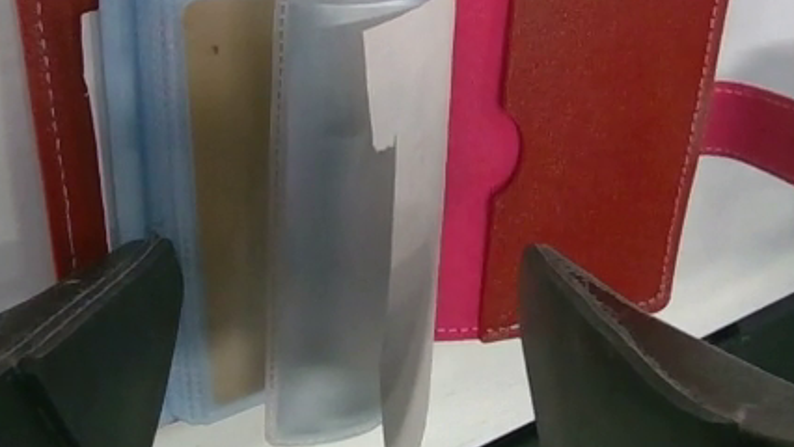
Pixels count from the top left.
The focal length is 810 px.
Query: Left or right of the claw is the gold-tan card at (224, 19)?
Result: Left.
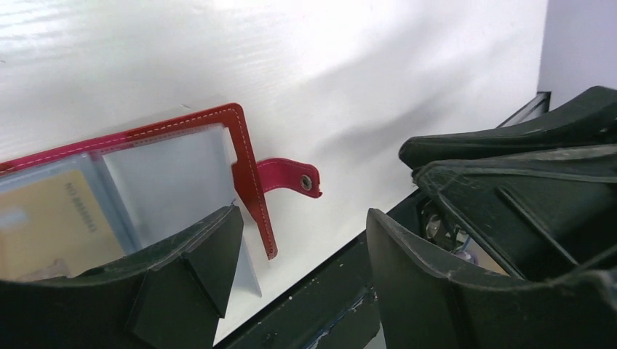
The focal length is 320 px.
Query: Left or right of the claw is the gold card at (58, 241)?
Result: Left.
